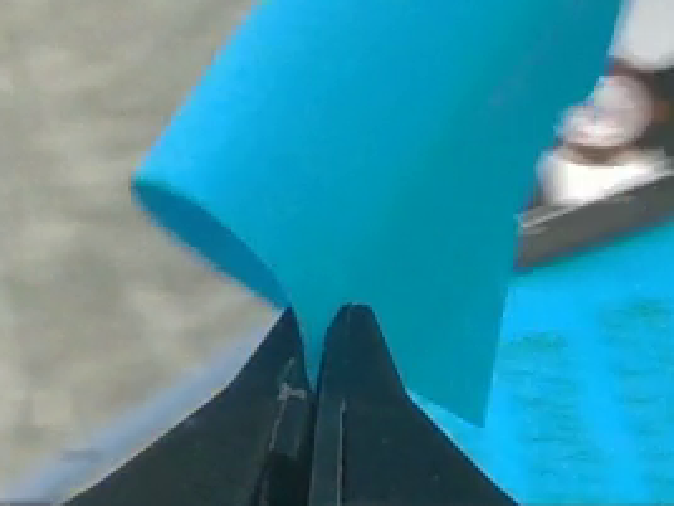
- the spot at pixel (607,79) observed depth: 39.5 centimetres
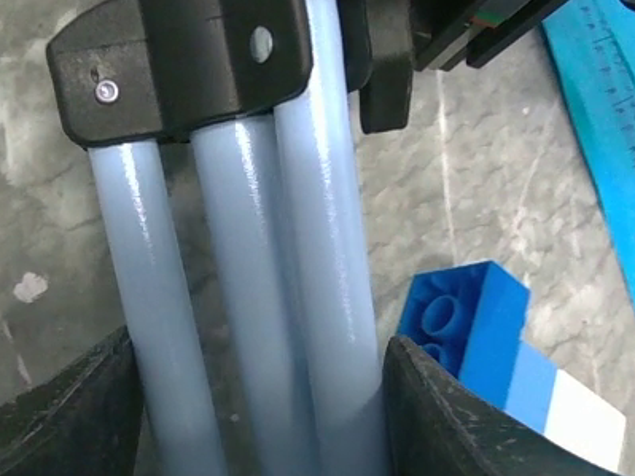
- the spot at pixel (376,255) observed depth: 21.5 centimetres
